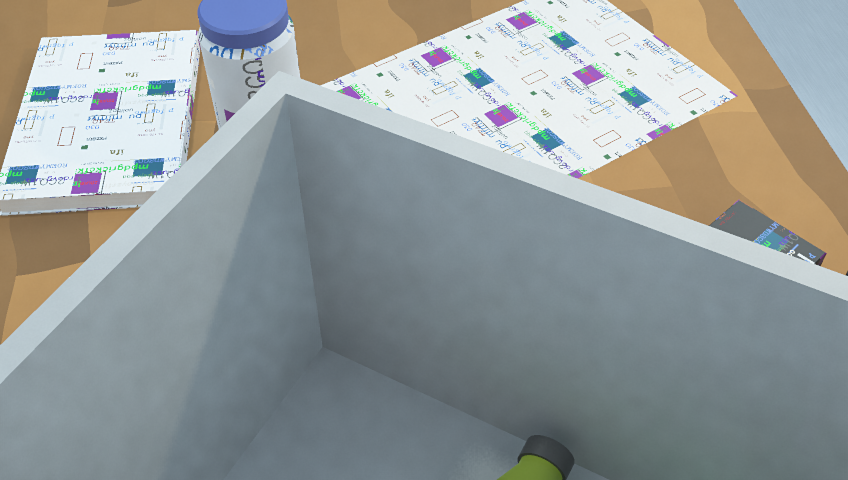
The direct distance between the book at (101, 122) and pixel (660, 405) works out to 499 mm.
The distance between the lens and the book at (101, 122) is 769 mm.
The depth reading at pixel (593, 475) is 578 mm.
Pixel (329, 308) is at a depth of 602 mm.
